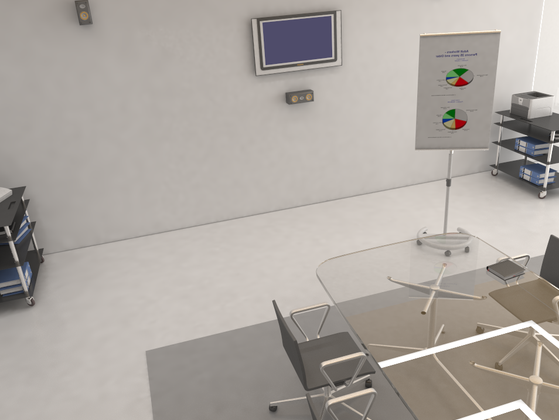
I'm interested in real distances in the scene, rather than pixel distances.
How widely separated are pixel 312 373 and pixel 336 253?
7.43 feet

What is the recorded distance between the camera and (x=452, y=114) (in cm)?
476

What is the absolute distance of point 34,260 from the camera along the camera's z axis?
5.32 meters

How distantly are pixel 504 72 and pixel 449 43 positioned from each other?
2.52 metres

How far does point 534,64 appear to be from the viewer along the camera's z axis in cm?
670

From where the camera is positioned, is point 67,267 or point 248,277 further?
point 67,267

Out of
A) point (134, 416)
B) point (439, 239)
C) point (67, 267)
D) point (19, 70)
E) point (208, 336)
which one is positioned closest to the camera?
point (134, 416)

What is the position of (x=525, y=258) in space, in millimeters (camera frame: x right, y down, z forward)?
(1828, 363, 3876)

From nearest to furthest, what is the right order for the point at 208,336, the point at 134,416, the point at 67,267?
the point at 134,416 → the point at 208,336 → the point at 67,267

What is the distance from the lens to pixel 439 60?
4.59m

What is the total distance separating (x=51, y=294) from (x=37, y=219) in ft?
3.27

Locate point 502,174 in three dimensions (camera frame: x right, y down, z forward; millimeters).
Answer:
(2983, -475, 6976)

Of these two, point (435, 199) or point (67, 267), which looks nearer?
point (67, 267)

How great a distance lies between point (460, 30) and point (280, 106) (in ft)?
7.80

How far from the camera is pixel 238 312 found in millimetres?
4521

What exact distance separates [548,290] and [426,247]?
867mm

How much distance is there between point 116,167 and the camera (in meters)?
5.60

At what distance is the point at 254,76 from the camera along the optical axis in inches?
223

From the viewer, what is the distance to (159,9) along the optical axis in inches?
202

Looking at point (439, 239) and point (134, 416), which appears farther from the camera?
point (439, 239)

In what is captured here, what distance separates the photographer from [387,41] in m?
5.98

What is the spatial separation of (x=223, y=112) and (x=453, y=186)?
3.12m

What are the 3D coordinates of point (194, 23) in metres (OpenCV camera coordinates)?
(-0.86, -1.91, 5.28)
